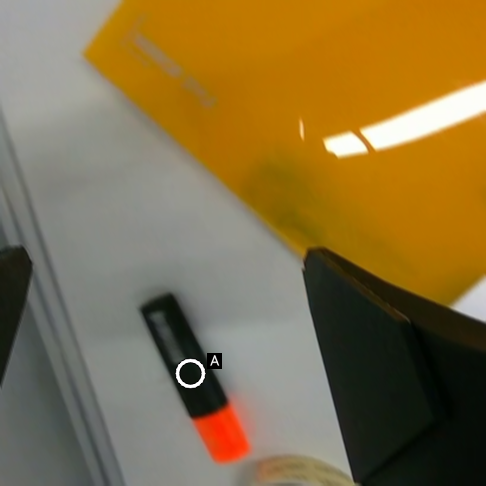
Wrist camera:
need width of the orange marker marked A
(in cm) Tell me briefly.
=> roughly 2.4 centimetres
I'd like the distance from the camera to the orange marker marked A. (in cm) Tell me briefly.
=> 26.6 centimetres from the camera.
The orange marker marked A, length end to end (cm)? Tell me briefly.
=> Approximately 10.6 centimetres.
